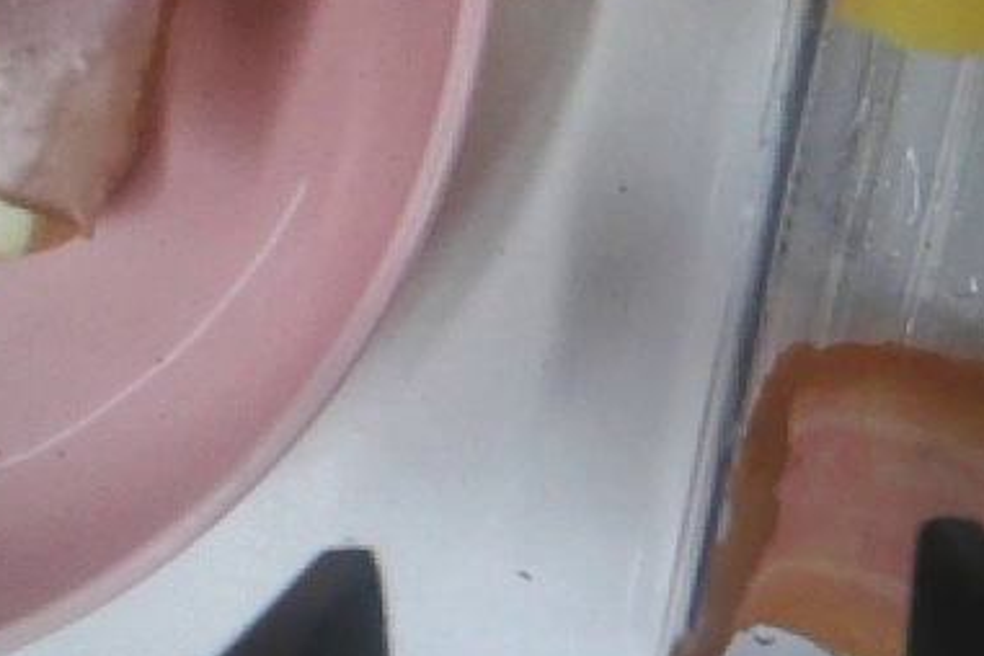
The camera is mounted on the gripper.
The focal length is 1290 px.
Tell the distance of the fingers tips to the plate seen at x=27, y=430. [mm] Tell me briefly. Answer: Roughly 99 mm.
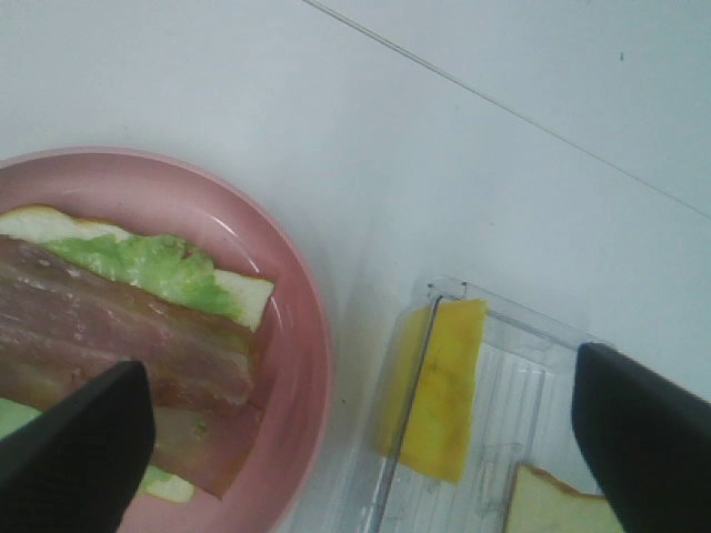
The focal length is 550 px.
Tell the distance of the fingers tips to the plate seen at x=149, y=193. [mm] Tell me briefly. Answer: Roughly 199 mm.
